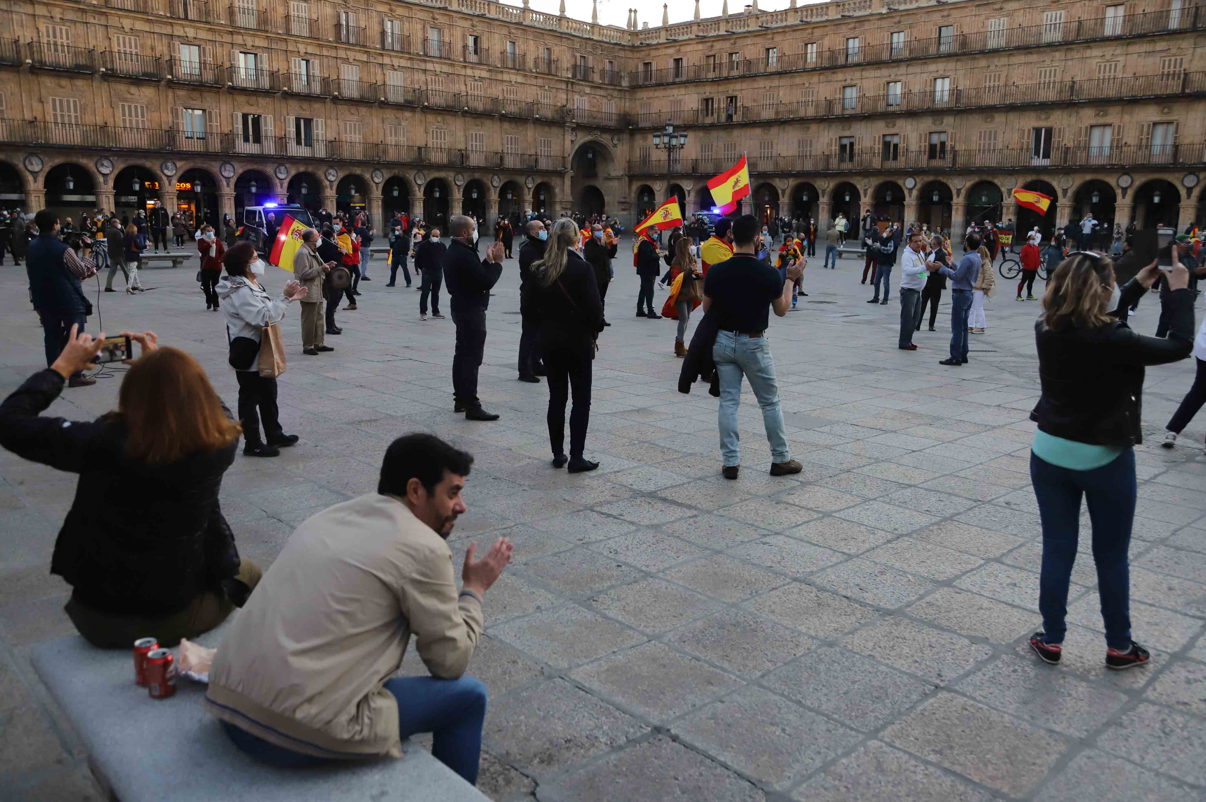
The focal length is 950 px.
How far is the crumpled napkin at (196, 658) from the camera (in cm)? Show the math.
Opposite edges: (198, 644), (189, 679)
Real size: about 9.6 cm
Apparent size = sqrt((198 - 189)^2 + (679 - 644)^2) = 36 px
Distance from the camera = focal length * real size / apparent size = 950 * 9.6 / 36 = 253.3 cm
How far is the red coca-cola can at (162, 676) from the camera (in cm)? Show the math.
Opposite edges: (158, 648), (163, 698)
Real size: about 13.2 cm
Apparent size = sqrt((163 - 158)^2 + (698 - 648)^2) = 50 px
Distance from the camera = focal length * real size / apparent size = 950 * 13.2 / 50 = 250.8 cm
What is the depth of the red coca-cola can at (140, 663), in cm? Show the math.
Opposite edges: (153, 637), (136, 684)
Real size: about 13.2 cm
Apparent size = sqrt((153 - 136)^2 + (684 - 637)^2) = 50 px
Distance from the camera = focal length * real size / apparent size = 950 * 13.2 / 50 = 250.8 cm
